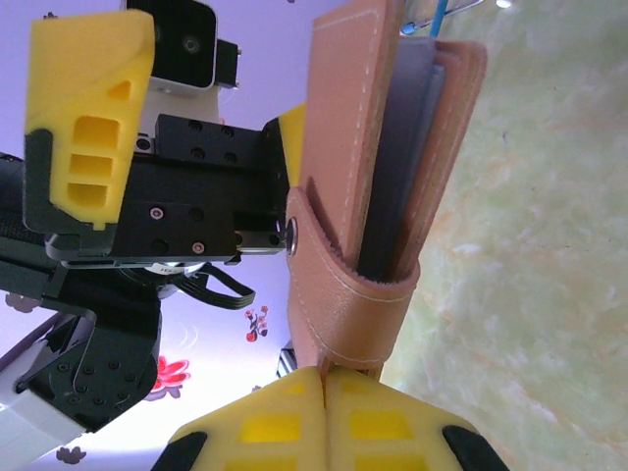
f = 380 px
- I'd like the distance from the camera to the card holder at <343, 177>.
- 7.3 centimetres
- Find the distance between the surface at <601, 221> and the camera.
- 21.3 centimetres
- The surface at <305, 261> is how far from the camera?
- 8.6 centimetres
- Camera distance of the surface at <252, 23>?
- 57.2 centimetres
